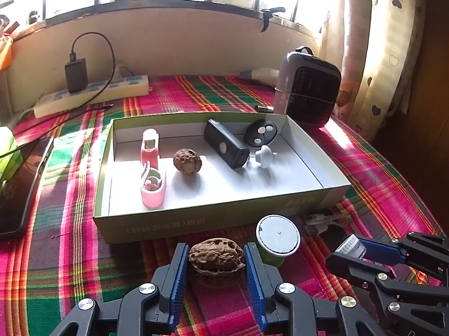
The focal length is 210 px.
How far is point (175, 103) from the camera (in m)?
0.338
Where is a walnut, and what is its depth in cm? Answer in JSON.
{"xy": [186, 161], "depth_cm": 19.4}
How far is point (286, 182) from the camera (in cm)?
22.7
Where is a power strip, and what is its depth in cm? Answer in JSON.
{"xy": [132, 86], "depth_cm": 33.6}
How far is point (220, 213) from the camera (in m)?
0.153
